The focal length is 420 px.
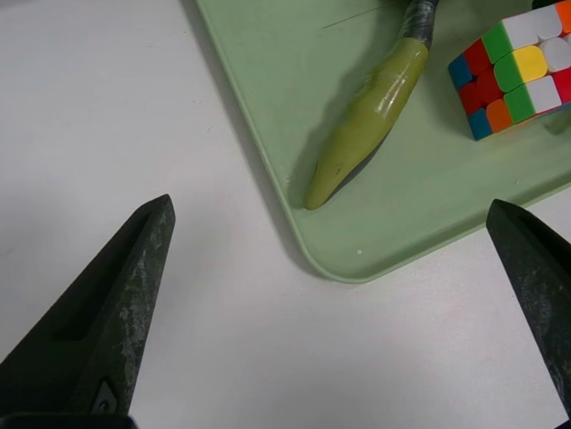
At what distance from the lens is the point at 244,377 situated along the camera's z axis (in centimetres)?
23.9

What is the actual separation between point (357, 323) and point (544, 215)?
151mm

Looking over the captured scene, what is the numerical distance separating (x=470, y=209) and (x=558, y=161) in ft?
0.25

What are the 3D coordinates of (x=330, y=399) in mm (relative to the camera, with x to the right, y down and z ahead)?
(27, 109, 245)

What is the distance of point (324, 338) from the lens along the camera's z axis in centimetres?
24.9

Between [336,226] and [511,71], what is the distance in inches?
5.07

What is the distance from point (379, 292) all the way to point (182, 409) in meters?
0.13

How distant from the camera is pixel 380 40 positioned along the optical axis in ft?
0.90

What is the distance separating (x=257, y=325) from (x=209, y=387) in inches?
1.70

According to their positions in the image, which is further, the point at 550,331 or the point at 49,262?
the point at 49,262

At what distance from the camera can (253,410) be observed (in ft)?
0.78

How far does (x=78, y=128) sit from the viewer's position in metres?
0.24

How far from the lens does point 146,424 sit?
0.23 m

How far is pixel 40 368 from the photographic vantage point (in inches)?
2.71

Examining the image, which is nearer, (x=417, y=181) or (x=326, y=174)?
(x=326, y=174)

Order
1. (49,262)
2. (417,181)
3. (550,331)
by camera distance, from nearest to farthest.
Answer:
(550,331)
(49,262)
(417,181)

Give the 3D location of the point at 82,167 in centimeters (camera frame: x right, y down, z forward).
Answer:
(-11.4, -2.6, 23.9)

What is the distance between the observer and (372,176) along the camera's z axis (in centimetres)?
26.2

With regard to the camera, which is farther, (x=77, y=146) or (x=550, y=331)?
(x=77, y=146)

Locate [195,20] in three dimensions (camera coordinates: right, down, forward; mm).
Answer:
(-54, -118, 260)

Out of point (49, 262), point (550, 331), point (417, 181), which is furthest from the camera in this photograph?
point (417, 181)

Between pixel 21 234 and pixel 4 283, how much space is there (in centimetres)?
2.7

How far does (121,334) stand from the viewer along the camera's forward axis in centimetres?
8.4
